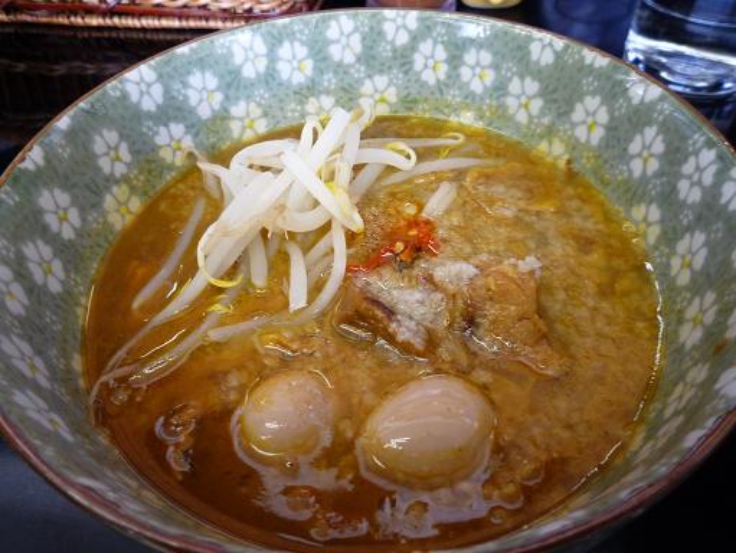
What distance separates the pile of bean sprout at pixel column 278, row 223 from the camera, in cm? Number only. 25
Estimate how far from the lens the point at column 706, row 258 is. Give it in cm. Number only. 23
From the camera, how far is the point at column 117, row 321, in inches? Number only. 9
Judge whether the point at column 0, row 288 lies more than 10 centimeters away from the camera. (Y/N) Y
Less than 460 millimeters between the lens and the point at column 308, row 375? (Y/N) Y
